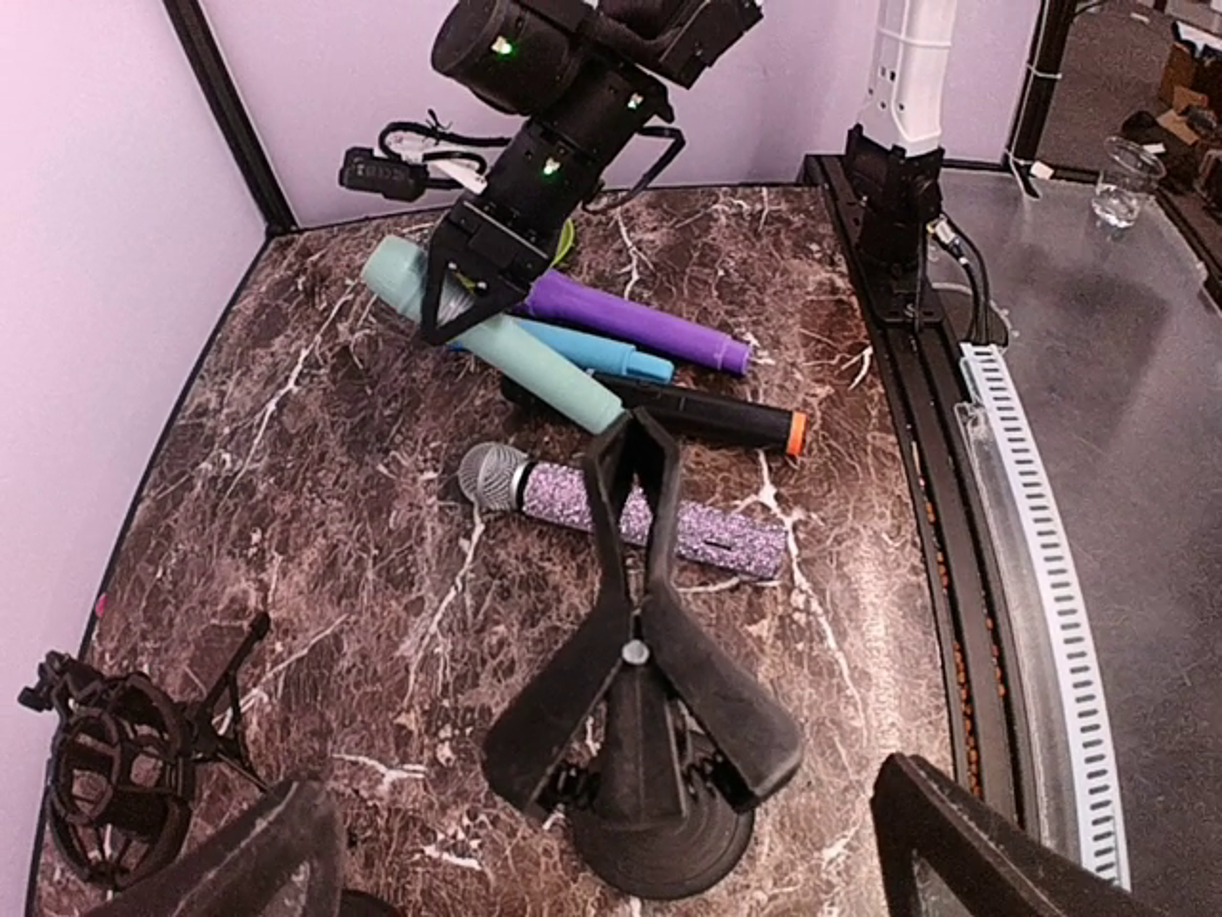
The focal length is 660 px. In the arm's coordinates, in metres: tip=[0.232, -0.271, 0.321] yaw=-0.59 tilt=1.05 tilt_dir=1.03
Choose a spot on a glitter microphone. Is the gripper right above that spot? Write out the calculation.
Glitter microphone: at (499, 476)
Spot straight below the gripper: (610, 809)
Gap right in the picture ≈ -0.099 m
Gap up in the picture ≈ 0.250 m
Picture right, in the arm's axes = (cos(yaw), sin(yaw)) = (cos(-0.59), sin(-0.59)) = (0.831, -0.556)
Picture up, in the arm's axes = (-sin(yaw), cos(yaw)) = (0.556, 0.831)
Move = gap right × picture right + gap up × picture up = -0.099 × (0.831, -0.556) + 0.250 × (0.556, 0.831) = (0.057, 0.263) m
New position = tip + move = (0.232, -0.271) + (0.057, 0.263) = (0.289, -0.008) m
Distance to move = √(0.057² + 0.263²) = 0.269 m
Lined up (within 0.02 m)? 0.269 ≥ 0.02, so no
